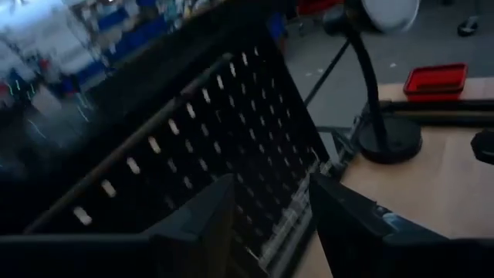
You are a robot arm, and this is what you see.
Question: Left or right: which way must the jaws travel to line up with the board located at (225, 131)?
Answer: From what I can see, left.

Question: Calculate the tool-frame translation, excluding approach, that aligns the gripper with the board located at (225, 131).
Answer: Shift 44 mm to the left and 49 mm down.

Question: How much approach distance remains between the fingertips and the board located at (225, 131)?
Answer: About 231 mm.

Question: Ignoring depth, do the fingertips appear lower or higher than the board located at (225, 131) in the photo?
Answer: In the photo, the fingertips appear lower than the board located at (225, 131).

